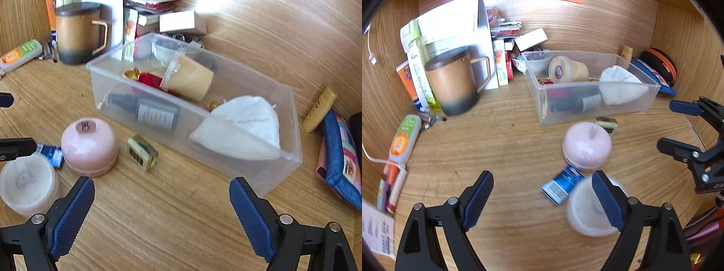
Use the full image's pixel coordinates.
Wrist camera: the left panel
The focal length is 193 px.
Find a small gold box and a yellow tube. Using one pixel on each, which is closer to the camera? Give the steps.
Small gold box: pixel (142, 153), depth ≈ 19.5 cm
Yellow tube: pixel (319, 110), depth ≈ 26.7 cm
Compare the depths: 19.5 < 26.7
Closer: small gold box
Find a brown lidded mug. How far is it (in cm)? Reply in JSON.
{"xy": [79, 32], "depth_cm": 28.9}
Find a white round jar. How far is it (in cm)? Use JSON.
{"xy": [26, 184], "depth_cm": 14.0}
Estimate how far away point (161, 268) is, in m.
0.138
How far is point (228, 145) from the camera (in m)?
0.181
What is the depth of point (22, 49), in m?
0.314
